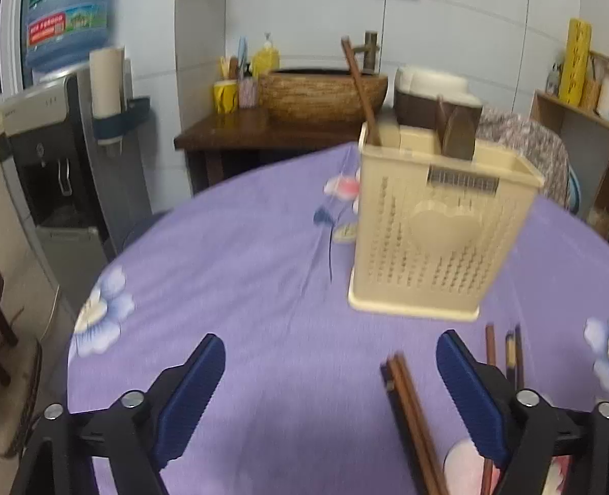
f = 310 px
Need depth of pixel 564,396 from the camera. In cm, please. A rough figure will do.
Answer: Somewhere near 18 cm.
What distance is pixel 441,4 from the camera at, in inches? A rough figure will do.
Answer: It's about 32 in away.
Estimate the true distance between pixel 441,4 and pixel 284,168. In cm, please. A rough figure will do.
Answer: 96 cm
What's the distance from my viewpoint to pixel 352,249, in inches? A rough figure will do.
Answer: It's 14 in away.
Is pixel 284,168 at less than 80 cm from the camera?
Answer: Yes.
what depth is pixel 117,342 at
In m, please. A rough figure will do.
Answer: Roughly 0.25 m from the viewpoint.
